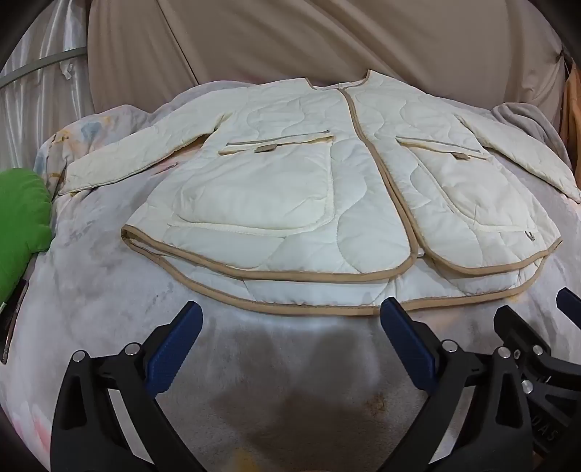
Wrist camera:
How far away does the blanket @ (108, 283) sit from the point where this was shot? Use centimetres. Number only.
16.4

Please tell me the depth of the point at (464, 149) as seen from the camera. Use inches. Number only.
10.2

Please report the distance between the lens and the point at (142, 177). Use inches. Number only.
13.2

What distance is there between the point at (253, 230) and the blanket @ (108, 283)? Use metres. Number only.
0.157

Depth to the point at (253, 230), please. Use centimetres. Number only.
18.7

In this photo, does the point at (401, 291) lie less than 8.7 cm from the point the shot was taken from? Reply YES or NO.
NO

